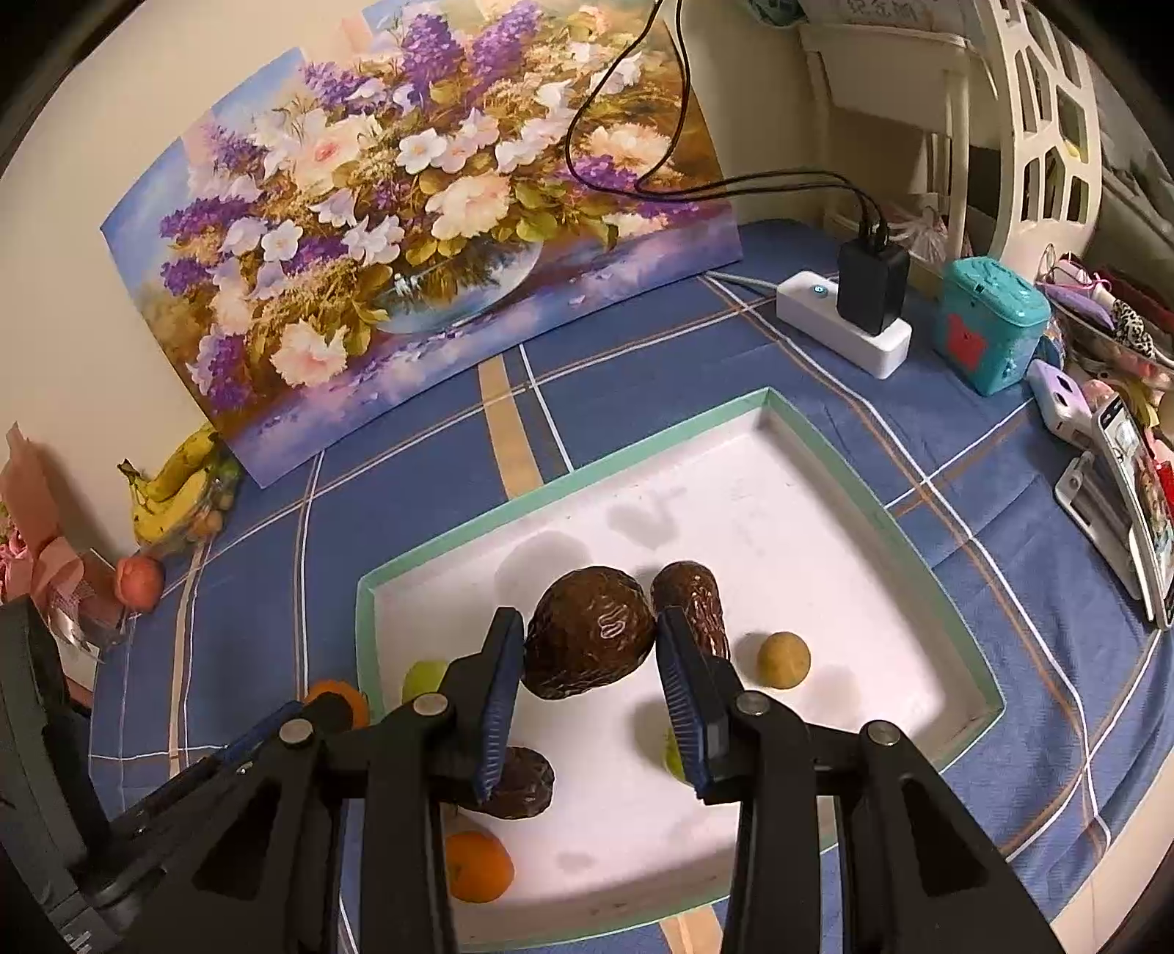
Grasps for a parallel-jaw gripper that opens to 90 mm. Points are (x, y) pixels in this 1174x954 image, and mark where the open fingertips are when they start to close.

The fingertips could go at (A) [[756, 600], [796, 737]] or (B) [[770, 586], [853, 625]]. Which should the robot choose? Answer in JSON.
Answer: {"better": "A", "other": "misses"}

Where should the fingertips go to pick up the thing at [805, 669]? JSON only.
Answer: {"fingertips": [[739, 642], [824, 687]]}

